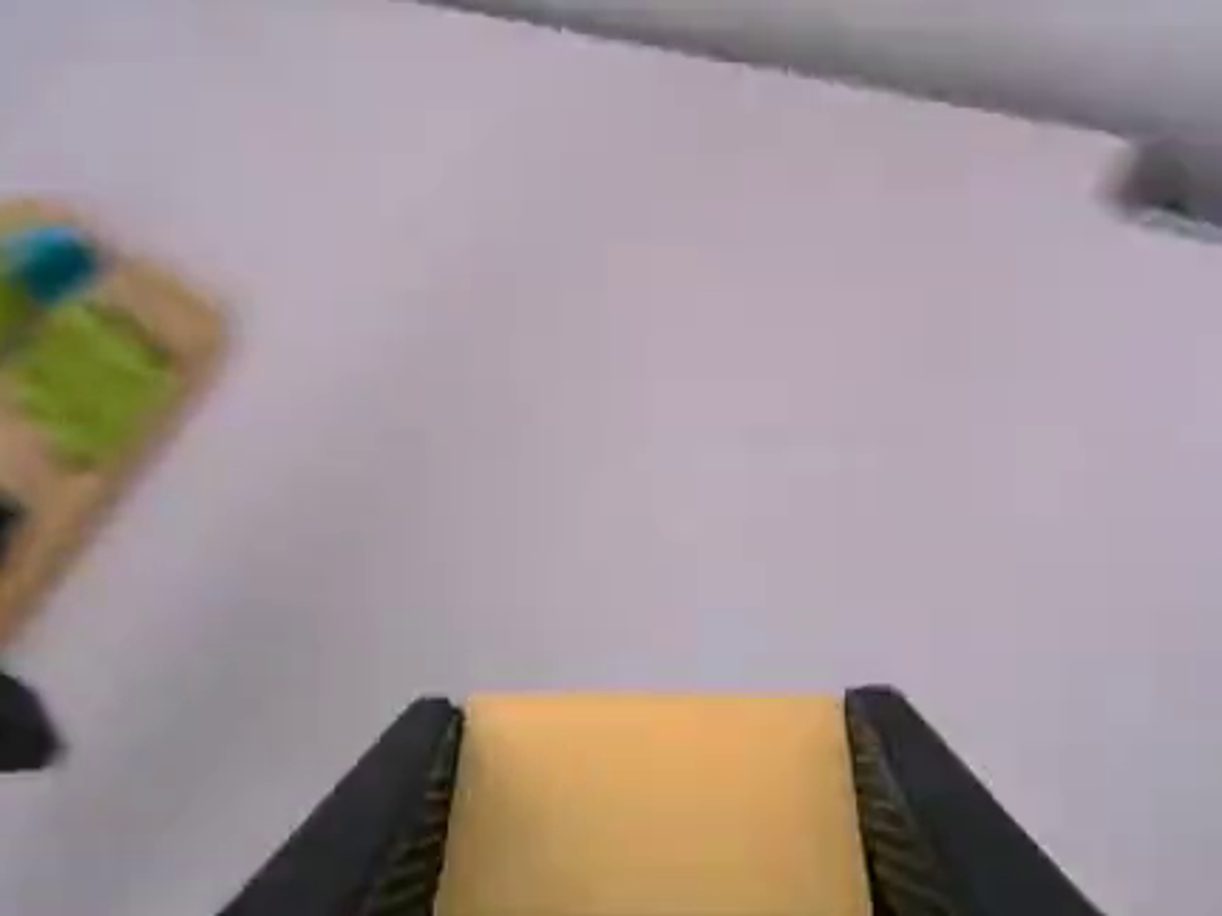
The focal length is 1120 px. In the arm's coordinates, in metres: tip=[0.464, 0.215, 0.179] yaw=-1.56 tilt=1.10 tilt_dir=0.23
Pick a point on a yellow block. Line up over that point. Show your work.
Yellow block: pixel (653, 818)
Where the gripper would land: (663, 755)
Offset right in the image ≈ 0.002 m
Offset up in the image ≈ -0.007 m
Image right, in the arm's axes = (cos(yaw), sin(yaw)) = (cos(-1.56), sin(-1.56)) = (0.011, -1.000)
Image up, in the arm's axes = (-sin(yaw), cos(yaw)) = (1.000, 0.011)
Move = offset right · image right + offset up · image up = 0.002 · (0.011, -1.000) + (-0.007) · (1.000, 0.011) = (-0.007, -0.002) m
Target = tip + move = (0.464, 0.215) + (-0.007, -0.002) = (0.457, 0.213) m
Length of the move = √((-0.007)² + (-0.002)²) = 0.007 m
Already lined up (within 0.02 m)? 0.007 < 0.02, so yes
